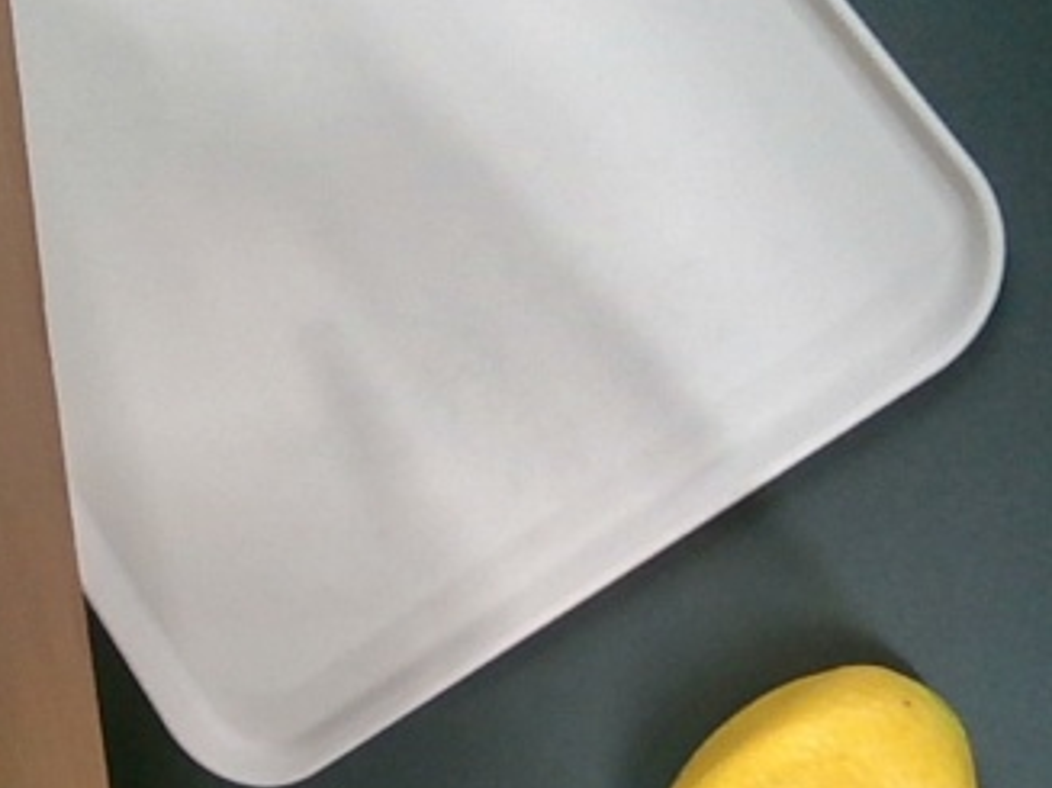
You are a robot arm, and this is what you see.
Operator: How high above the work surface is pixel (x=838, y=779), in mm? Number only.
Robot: 38
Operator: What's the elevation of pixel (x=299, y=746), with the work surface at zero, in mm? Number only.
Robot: 0
